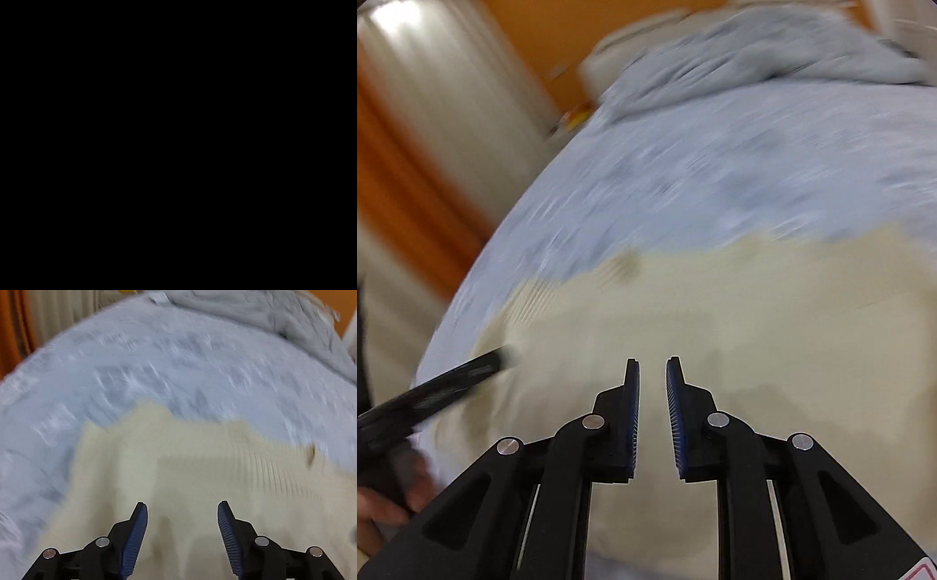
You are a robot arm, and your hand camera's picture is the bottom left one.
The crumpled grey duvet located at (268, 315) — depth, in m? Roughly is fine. It's about 0.83 m away.
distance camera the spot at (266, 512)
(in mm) Estimated at 185 mm.
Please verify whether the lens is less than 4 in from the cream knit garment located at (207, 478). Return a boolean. false
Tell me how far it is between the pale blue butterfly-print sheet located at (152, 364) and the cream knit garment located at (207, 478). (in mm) Estimated: 266 mm.
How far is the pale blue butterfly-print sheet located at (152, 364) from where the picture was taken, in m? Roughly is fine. Close to 0.37 m.
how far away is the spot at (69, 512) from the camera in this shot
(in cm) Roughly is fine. About 15 cm.
